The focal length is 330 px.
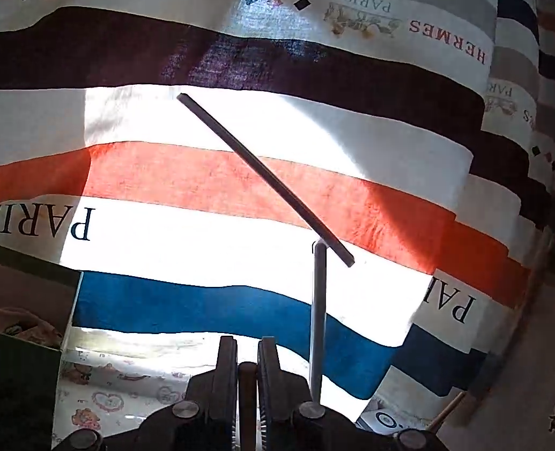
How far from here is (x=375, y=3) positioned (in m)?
0.288

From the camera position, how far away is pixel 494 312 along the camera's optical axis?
1.278 ft

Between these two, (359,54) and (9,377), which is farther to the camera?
(359,54)

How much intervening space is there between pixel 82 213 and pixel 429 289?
41.3 cm

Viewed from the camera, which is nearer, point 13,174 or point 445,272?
point 13,174

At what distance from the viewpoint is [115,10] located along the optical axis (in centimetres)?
17.3

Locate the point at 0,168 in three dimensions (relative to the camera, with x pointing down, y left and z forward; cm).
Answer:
(-5.2, 21.1, 18.6)

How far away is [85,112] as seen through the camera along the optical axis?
22.0 centimetres

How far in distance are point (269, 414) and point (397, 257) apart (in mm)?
246

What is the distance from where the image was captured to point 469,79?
274mm

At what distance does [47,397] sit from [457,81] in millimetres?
433

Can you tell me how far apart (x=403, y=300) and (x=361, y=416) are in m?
0.270

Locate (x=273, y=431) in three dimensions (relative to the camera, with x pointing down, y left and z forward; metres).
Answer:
(0.050, 0.000, 0.070)

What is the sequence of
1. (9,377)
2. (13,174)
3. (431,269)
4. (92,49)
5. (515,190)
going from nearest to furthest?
(9,377) < (92,49) < (13,174) < (431,269) < (515,190)

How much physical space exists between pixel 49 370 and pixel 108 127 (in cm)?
20.7

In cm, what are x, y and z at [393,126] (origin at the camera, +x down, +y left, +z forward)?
(-9.5, -11.1, 29.2)

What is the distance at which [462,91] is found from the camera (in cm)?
27.5

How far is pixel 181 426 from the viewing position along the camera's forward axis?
67 mm

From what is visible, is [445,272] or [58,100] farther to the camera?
[445,272]

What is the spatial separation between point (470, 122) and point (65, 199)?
411 mm

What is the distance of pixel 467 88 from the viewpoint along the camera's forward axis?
275mm

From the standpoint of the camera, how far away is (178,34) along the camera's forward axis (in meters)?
0.244

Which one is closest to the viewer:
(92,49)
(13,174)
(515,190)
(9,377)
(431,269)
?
(9,377)
